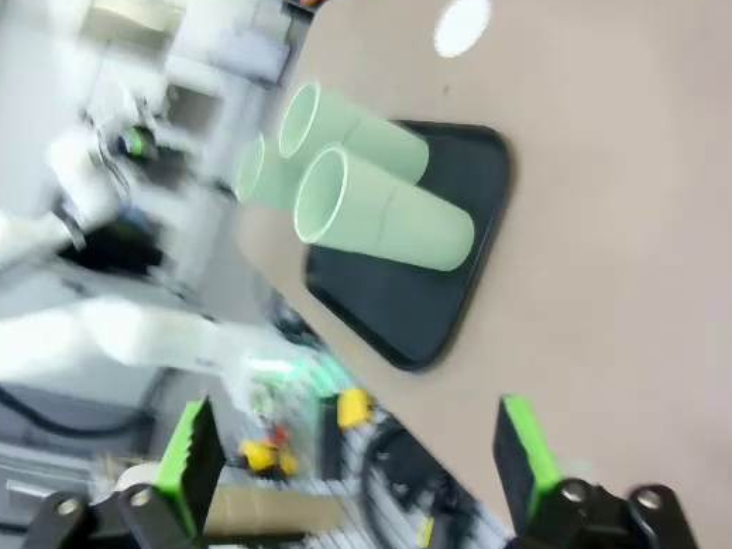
[request] Depth estimate for point (502, 23), please. Answer in mm. No need to be exact.
[reply] 520 millimetres.
[request] How far away from the viewer does point (444, 347) sit in mm? No need to be exact.
[reply] 495 millimetres.
[request] Check whether the distance from the camera to point (703, 167) exceeds 200 millimetres.
[reply] Yes.
[request] Estimate the true distance between point (209, 7) and point (444, 347). Answer in mm. No need to be exact.
[reply] 4020 millimetres.
[request] Based on this photo, what's the distance between point (309, 473) and point (502, 23) in mm? No need to be exact.
[reply] 795 millimetres.
[request] How far is point (703, 167) to point (320, 378) in mm? No need to be exact.
[reply] 760 millimetres.
[request] Camera-to-point (195, 33) range in mm? No need to be exact.
[reply] 3597 millimetres.
[request] How far away from the viewer does point (209, 7) sit in mm? No need to be exact.
[reply] 3584 millimetres.
